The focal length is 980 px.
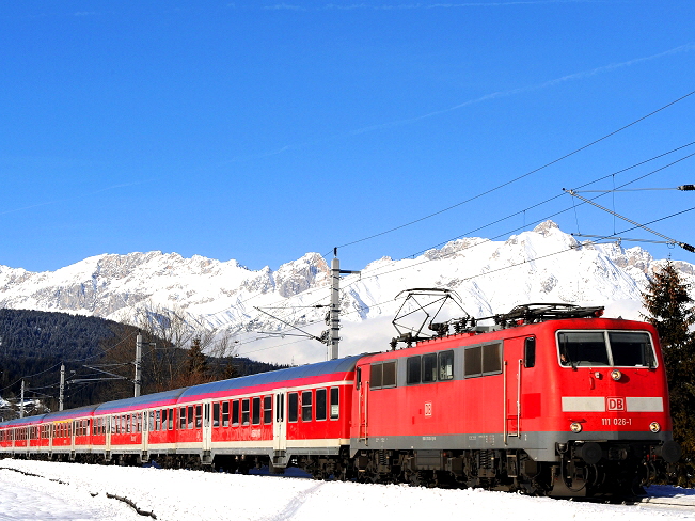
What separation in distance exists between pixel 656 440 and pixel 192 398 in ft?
85.3

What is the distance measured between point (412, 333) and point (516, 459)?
292 inches

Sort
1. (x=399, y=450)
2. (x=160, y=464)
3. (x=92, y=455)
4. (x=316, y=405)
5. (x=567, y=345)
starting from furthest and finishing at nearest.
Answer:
(x=92, y=455) → (x=160, y=464) → (x=316, y=405) → (x=399, y=450) → (x=567, y=345)

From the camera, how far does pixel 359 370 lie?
28448 millimetres

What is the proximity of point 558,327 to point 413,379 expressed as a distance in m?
6.24

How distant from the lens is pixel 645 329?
65.6ft

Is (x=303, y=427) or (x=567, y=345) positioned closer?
(x=567, y=345)

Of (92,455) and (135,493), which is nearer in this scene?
(135,493)

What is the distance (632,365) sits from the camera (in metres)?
19.6

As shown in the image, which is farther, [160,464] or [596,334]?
[160,464]

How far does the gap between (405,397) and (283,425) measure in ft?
29.1

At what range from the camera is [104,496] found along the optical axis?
32.9 metres

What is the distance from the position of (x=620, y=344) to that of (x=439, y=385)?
17.4 ft

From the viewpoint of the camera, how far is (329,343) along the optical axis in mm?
40683

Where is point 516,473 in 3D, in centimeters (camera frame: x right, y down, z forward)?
(350, 442, 2016)

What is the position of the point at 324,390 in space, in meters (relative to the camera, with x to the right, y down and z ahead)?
(-0.73, 4.03, 30.36)

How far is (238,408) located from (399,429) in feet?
41.9

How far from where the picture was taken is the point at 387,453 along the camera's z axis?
26.9 m

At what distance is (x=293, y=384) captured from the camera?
32.9m

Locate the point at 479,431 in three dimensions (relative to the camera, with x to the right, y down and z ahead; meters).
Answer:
(2.93, 3.79, 21.51)

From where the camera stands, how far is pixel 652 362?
64.8 ft

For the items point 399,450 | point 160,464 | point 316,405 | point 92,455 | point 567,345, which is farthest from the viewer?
point 92,455

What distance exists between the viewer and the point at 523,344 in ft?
65.8
